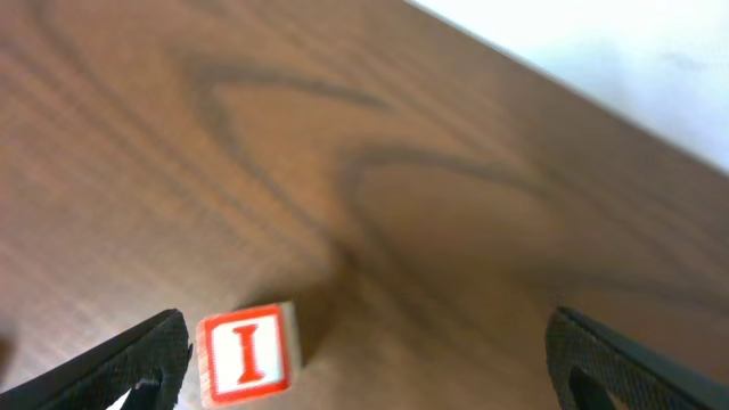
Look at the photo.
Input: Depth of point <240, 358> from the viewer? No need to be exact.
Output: around 129 millimetres
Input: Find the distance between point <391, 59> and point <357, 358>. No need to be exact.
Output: around 150 millimetres
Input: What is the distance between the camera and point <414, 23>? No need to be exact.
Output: around 205 millimetres
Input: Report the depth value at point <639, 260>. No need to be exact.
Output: around 180 millimetres
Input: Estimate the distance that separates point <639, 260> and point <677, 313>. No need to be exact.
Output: around 29 millimetres
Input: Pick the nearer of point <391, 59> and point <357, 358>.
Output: point <357, 358>
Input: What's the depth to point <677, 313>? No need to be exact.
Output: around 175 millimetres
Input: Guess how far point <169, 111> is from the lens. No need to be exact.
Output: around 183 millimetres
